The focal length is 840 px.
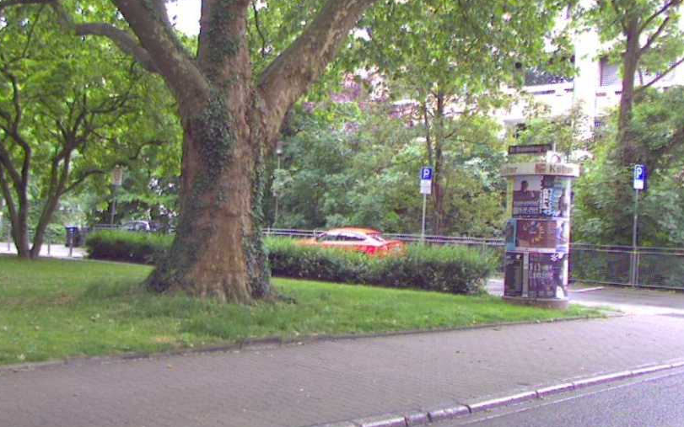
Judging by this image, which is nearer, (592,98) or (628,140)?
(628,140)

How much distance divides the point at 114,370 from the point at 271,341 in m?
2.70

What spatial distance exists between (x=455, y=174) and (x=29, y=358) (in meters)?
26.0

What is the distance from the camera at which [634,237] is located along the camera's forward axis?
27169mm

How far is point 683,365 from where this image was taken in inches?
442

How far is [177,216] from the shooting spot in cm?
1225

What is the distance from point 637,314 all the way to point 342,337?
27.9ft

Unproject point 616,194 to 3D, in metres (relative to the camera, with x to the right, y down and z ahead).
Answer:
(8.15, -0.54, 27.29)

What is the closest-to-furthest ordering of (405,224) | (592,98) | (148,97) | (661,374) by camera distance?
(661,374)
(148,97)
(405,224)
(592,98)

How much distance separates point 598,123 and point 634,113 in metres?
10.3

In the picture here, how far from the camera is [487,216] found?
34.2m

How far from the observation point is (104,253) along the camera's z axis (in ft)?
95.3

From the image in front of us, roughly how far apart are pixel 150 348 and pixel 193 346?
1.83ft

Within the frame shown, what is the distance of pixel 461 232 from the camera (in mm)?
32015

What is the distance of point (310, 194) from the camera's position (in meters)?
35.8

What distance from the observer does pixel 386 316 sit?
12.7 m

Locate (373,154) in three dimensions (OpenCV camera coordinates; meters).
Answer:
(1.25, -2.47, 37.58)

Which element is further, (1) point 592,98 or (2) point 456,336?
(1) point 592,98

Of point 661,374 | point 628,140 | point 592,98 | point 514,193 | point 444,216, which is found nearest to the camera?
point 661,374

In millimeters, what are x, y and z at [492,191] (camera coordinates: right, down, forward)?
(6284, -861, 37613)

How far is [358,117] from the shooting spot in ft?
123

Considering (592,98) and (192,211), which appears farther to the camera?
(592,98)

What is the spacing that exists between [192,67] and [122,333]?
4.09m
